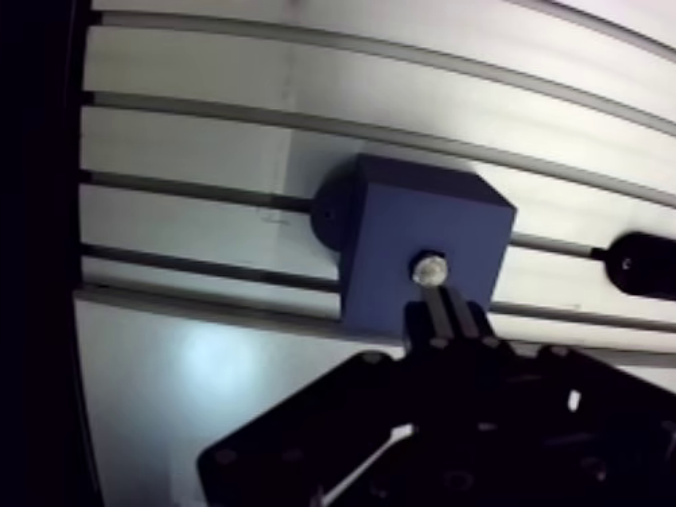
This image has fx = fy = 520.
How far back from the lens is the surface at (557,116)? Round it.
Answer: 29 centimeters
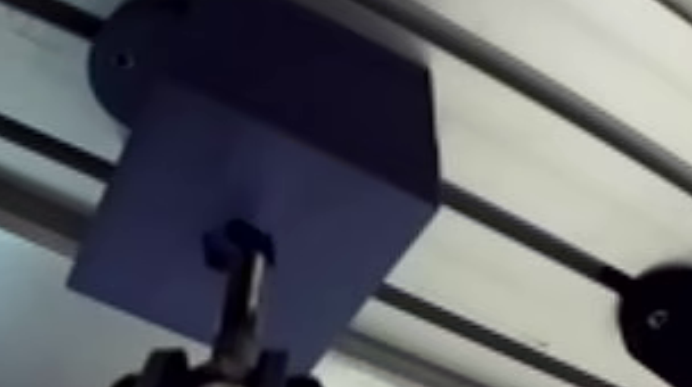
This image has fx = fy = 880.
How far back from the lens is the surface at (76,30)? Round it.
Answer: 26 centimeters
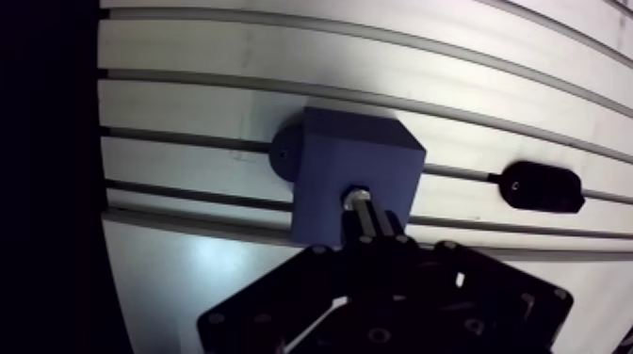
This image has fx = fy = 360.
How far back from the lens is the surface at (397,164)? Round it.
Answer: 21 centimeters
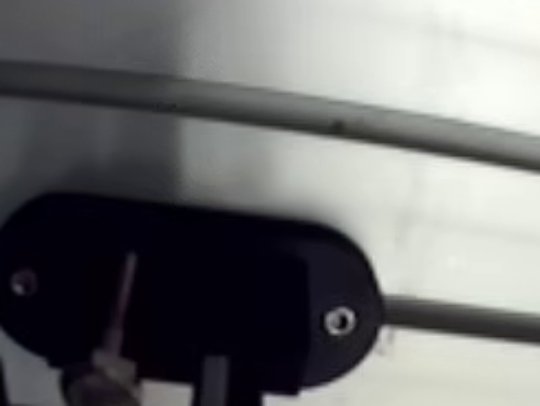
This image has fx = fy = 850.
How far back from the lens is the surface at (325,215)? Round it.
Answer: 22 centimeters
